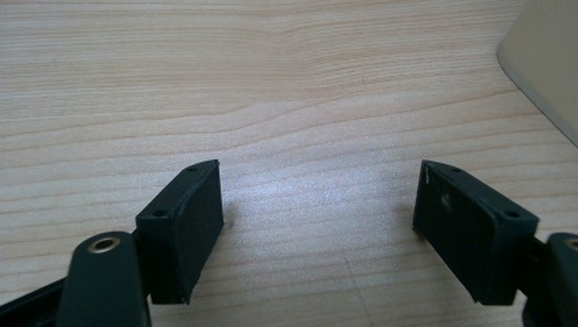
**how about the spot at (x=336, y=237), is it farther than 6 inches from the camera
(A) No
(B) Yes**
(A) No

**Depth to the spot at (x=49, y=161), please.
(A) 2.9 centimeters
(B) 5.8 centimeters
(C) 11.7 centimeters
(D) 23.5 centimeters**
(C) 11.7 centimeters

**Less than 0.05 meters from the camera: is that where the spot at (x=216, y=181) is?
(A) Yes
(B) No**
(B) No

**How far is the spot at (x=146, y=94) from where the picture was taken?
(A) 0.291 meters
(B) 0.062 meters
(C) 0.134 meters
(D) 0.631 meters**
(C) 0.134 meters

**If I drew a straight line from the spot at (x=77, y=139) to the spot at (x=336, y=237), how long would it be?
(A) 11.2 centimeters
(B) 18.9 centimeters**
(A) 11.2 centimeters

